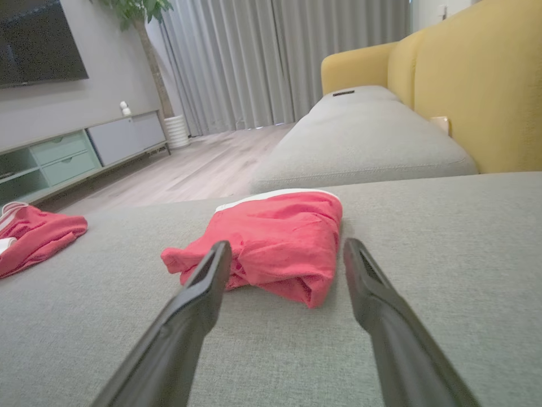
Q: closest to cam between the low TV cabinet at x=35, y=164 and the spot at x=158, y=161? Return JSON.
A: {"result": "low TV cabinet at x=35, y=164"}
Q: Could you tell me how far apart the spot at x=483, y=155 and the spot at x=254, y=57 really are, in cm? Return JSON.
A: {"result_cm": 366.3}
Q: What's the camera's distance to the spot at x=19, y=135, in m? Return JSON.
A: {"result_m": 2.188}
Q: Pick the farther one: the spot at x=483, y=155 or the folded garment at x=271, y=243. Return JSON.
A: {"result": "spot at x=483, y=155"}
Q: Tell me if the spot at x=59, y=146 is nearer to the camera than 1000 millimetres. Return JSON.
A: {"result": false}
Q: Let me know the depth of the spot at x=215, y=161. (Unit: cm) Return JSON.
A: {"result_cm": 258.9}
